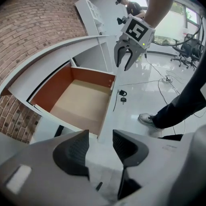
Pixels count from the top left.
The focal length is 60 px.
Along the optical axis, the spot at pixel (88, 45) lies beyond the spot at pixel (123, 50) by 0.181 m.
The segment joining the spot at pixel (147, 106) and the spot at pixel (88, 45) has a length of 0.856 m.
In camera coordinates, the spot at pixel (65, 77) has a depth of 0.298 m.
Seen from the camera, the spot at pixel (109, 92) lies at a depth of 0.346 m.
Looking at the spot at pixel (120, 137) and the spot at pixel (158, 100), what sits nearer the lens is the spot at pixel (120, 137).
As the crow flies, the spot at pixel (158, 100) to the spot at pixel (123, 50) is 0.779 m.
The depth of the spot at pixel (147, 106) is 0.634 m.
